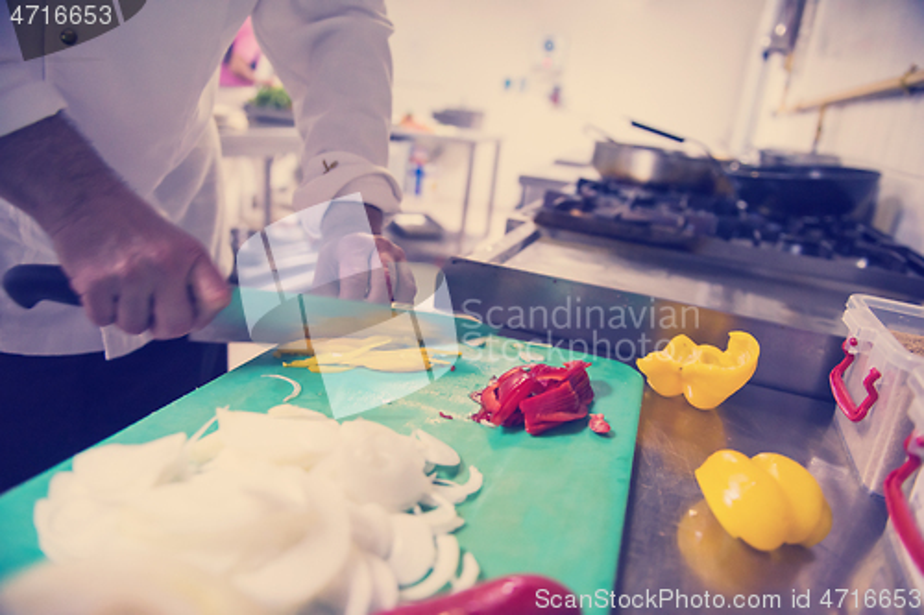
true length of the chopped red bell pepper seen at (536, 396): 4.2 inches
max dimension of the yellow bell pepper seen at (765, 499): 3.8 inches
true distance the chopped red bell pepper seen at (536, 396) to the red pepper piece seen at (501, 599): 9.7 inches
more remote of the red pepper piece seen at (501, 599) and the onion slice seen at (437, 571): The onion slice
